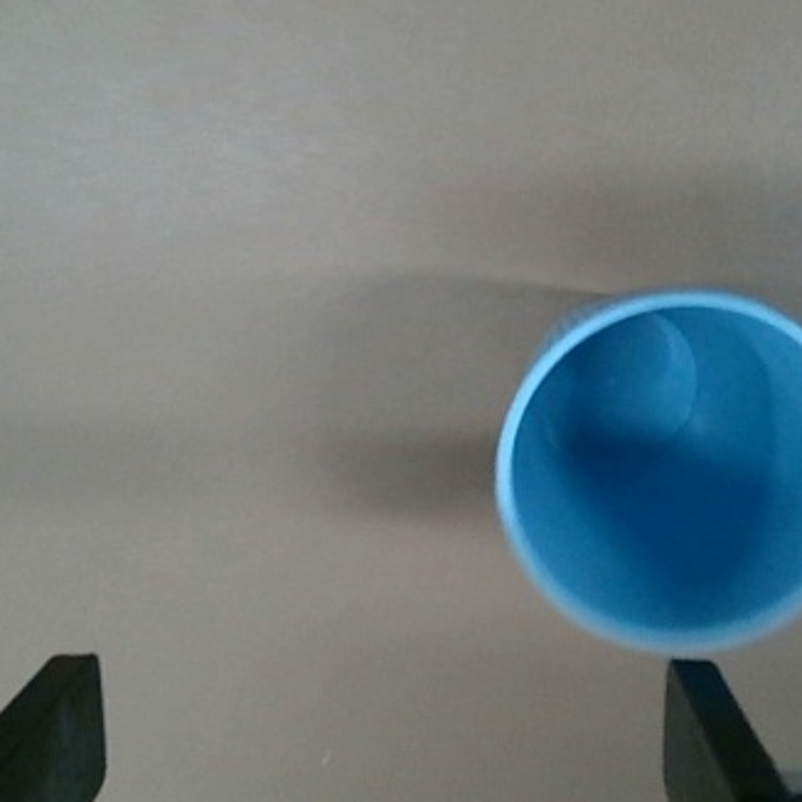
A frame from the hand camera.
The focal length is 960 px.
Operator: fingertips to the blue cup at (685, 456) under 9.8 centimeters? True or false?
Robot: false
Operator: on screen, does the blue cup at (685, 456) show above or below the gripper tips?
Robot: above
